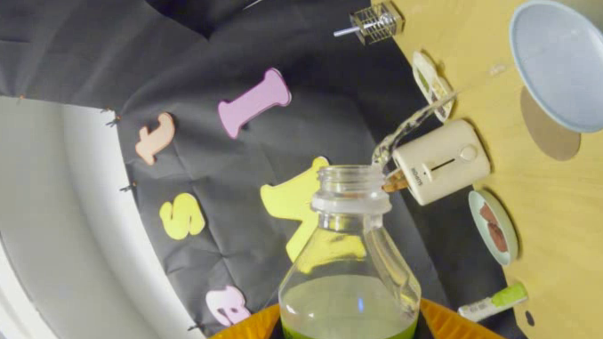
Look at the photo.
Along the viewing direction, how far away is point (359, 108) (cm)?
The camera is 82.1 centimetres from point (359, 108).
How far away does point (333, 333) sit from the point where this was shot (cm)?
Depth: 8.2 centimetres.
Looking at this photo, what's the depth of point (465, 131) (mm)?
It's 459 millimetres away.
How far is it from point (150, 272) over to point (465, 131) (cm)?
Approximately 157.6 centimetres.
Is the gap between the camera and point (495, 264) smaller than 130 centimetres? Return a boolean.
true
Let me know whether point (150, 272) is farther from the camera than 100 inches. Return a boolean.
false
